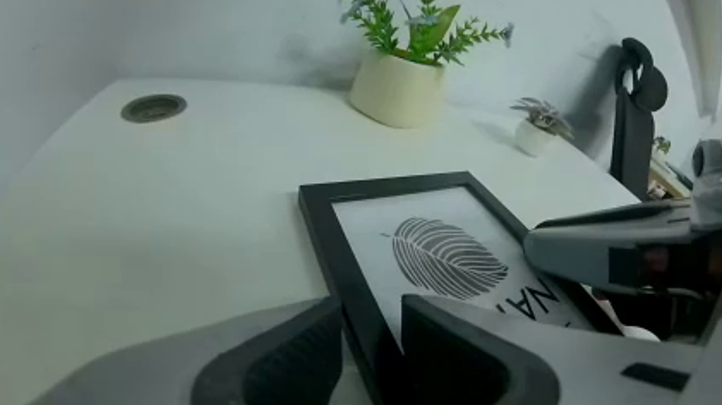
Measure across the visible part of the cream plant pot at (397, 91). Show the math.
Real size ≈ 11.4 cm
Edge pixels: (353, 82), (441, 102)
Size in the image = √((441 - 353)² + (102 - 82)²) = 90 px
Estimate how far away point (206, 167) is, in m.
0.174
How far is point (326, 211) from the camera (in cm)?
15.2
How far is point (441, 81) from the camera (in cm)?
30.6
